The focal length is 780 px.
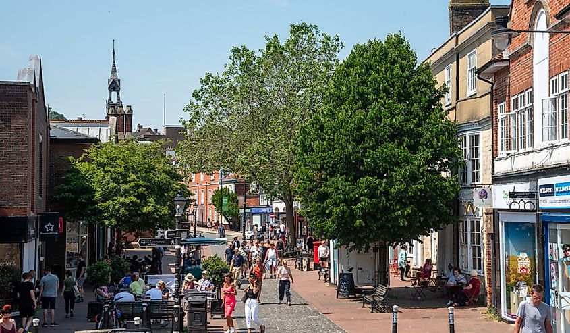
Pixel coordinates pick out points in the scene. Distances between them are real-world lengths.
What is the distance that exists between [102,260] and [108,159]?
615 centimetres

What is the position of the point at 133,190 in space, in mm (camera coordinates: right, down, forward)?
(-6587, 1059, 34062)

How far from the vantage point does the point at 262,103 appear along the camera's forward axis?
1880 inches

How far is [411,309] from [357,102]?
22.7ft

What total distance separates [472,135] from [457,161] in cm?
103

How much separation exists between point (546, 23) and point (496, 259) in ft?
22.8

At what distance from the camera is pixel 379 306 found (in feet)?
79.8

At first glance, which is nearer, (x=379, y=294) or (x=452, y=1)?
(x=379, y=294)

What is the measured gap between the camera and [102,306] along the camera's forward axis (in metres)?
21.0

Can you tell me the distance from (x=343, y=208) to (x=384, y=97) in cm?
394

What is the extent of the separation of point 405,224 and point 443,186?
1800mm

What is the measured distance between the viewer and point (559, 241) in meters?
17.2

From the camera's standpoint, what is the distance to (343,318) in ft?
74.6

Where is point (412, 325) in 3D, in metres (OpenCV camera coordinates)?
(3.41, 4.25, 20.88)

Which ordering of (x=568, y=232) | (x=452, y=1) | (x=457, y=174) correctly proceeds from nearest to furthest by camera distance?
1. (x=568, y=232)
2. (x=457, y=174)
3. (x=452, y=1)

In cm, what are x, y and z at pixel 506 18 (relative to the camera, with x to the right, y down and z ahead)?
(544, -362, 1914)

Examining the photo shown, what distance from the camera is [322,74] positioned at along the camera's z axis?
46.5 metres

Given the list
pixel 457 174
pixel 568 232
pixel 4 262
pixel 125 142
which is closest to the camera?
pixel 568 232

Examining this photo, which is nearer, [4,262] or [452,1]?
[4,262]

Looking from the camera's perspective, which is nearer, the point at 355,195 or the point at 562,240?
the point at 562,240

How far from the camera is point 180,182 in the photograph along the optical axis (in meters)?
43.9

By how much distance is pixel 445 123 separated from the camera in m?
25.8

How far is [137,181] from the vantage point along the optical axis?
34312 millimetres
